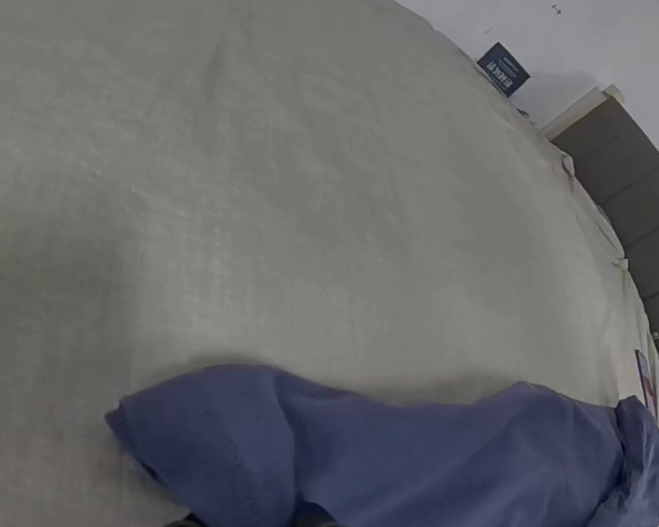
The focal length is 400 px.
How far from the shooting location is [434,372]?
0.613ft

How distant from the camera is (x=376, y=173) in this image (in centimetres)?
24.7

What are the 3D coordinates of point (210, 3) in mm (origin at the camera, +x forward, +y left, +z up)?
(245, 75, 189)

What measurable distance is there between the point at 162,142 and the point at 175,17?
0.397ft

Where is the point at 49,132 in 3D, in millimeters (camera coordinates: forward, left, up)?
(118, 98, 52)

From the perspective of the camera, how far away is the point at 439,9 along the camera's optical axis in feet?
3.155

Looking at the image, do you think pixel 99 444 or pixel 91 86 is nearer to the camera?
pixel 99 444

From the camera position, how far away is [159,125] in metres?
0.153

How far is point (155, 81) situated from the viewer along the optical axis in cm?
16.6

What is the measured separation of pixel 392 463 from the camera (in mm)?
131

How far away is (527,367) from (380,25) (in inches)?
19.39

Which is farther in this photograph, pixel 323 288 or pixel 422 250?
pixel 422 250

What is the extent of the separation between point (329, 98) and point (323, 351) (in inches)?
7.27

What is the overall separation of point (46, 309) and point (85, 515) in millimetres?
56

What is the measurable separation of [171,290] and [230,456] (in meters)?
0.055

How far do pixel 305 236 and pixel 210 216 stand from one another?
0.044 metres

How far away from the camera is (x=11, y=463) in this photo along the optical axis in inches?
2.58

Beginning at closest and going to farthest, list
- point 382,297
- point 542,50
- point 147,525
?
point 147,525 → point 382,297 → point 542,50

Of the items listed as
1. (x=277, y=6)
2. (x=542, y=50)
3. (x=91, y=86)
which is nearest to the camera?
(x=91, y=86)

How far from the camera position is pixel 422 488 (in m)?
0.139

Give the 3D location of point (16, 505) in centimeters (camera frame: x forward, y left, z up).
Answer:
(6.1, 7.1, -5.4)

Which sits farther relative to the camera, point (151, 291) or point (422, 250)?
point (422, 250)

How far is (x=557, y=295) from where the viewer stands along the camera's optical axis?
0.412m
